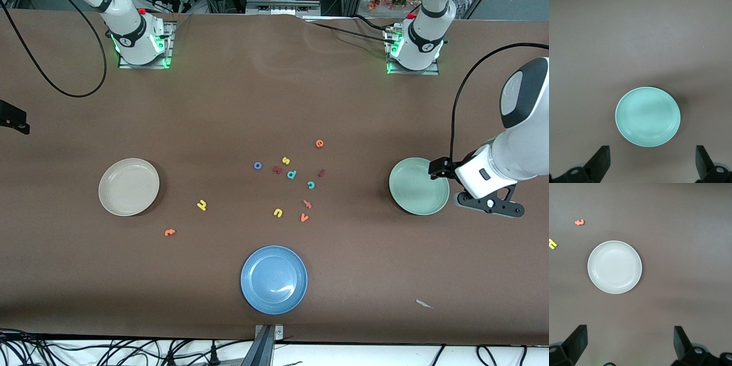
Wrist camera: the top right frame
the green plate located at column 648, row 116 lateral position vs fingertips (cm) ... left 3.6
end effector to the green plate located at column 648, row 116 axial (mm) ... 303
